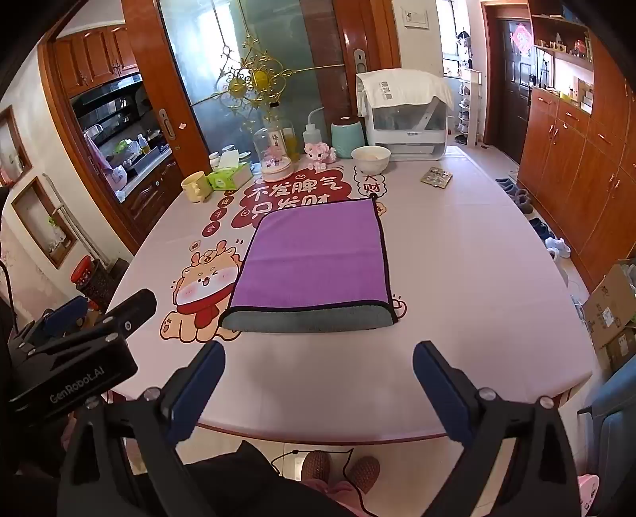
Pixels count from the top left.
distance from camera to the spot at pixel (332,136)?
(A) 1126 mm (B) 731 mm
(B) 731 mm
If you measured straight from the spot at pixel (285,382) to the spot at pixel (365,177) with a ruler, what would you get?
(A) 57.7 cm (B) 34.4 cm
(A) 57.7 cm
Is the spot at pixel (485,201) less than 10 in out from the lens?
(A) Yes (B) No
(B) No
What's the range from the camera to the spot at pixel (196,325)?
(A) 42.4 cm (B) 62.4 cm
(A) 42.4 cm
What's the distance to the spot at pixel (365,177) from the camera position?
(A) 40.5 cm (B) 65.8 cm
(B) 65.8 cm
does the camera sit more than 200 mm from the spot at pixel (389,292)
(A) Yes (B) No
(A) Yes
